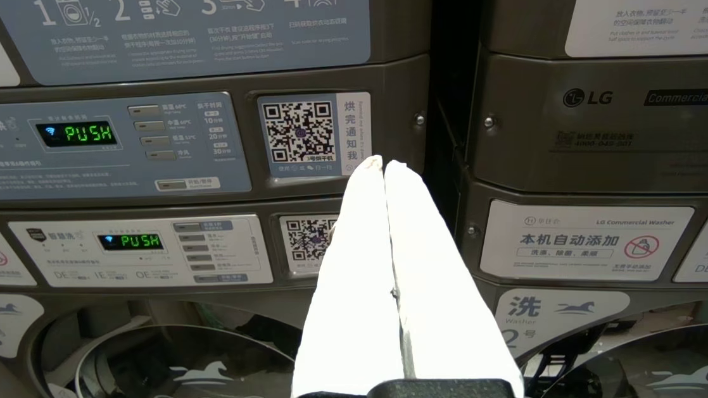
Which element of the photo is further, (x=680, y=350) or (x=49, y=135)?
(x=680, y=350)

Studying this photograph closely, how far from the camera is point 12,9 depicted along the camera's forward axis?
1.031 feet

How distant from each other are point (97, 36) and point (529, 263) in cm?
47.5

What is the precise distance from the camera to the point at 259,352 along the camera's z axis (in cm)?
61.1

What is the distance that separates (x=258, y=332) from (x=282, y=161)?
11.59 inches

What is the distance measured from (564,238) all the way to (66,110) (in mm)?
504

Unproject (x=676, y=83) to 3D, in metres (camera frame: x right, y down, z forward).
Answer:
(0.261, -0.093, 0.340)

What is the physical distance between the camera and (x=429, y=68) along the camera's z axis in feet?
1.251

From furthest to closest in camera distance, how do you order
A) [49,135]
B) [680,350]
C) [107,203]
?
[680,350] > [107,203] > [49,135]

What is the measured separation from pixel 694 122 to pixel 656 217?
10.5 cm

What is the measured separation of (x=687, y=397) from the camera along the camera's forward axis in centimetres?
63.7

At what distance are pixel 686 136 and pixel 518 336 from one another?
31.0cm

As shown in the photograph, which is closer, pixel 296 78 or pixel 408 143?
pixel 296 78

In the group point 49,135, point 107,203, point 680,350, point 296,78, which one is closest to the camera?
point 296,78

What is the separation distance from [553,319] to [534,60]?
0.337 metres

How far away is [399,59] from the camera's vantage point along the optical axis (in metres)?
0.356

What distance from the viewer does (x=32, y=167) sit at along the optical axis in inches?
15.90

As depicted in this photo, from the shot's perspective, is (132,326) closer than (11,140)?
No

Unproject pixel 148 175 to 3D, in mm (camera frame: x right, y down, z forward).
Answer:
(-202, -23, 403)

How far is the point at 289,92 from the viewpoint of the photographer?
361 millimetres

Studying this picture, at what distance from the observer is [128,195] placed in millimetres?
418

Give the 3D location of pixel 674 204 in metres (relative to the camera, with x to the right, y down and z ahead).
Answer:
(0.314, 0.005, 0.409)

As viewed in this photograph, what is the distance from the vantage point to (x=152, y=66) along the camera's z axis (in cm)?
34.0
